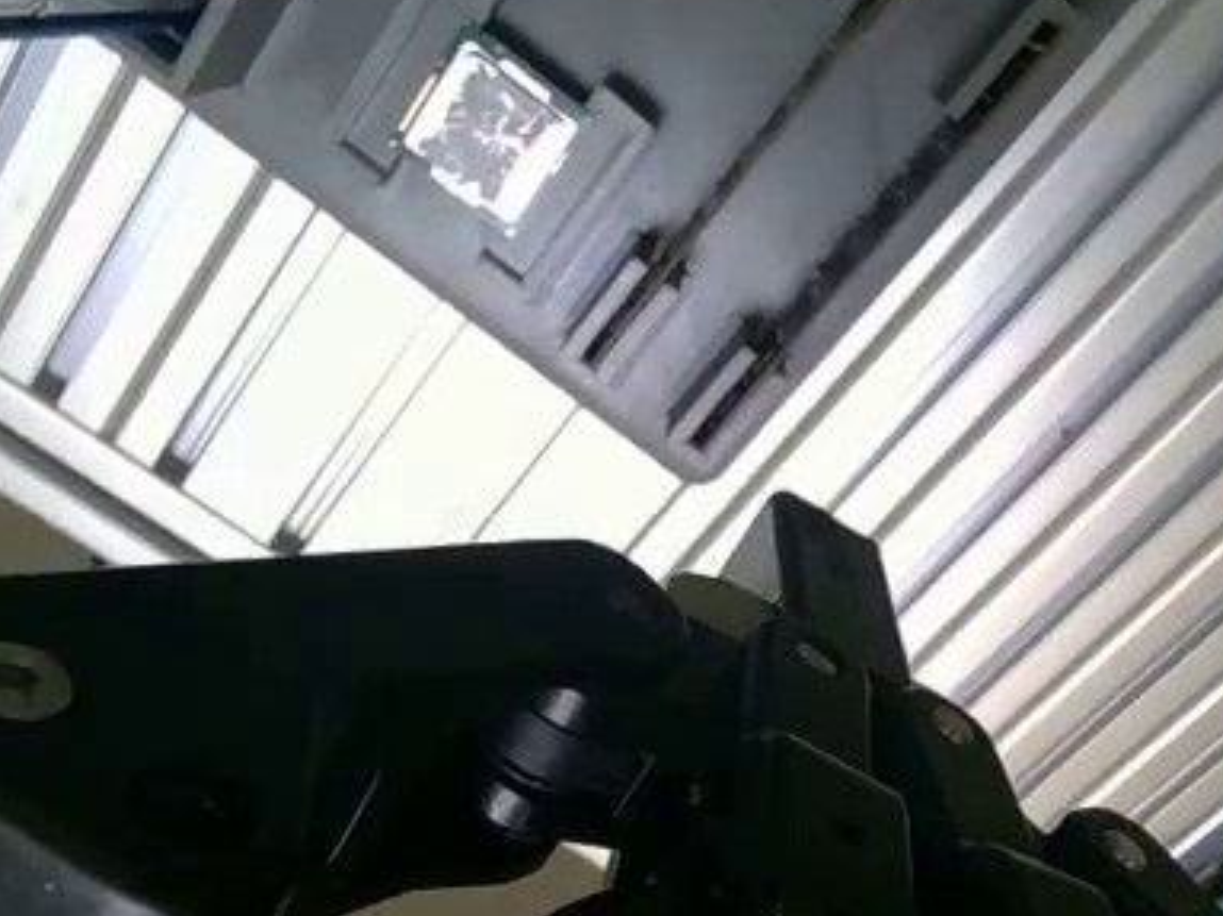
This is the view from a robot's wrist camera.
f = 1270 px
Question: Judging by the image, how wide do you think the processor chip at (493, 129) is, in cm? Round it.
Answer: Roughly 4 centimeters.

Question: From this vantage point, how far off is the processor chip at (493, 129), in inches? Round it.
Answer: Roughly 12 inches.

